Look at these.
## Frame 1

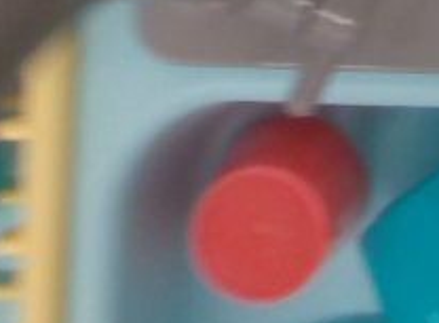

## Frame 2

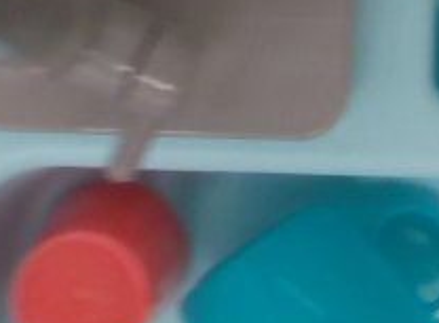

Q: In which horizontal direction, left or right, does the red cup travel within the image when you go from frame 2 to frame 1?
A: Right.
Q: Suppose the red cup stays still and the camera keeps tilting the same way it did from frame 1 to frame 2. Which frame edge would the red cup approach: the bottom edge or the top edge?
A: The bottom edge.
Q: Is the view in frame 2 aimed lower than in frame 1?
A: No.
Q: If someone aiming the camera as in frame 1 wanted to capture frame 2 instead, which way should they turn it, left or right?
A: Right.
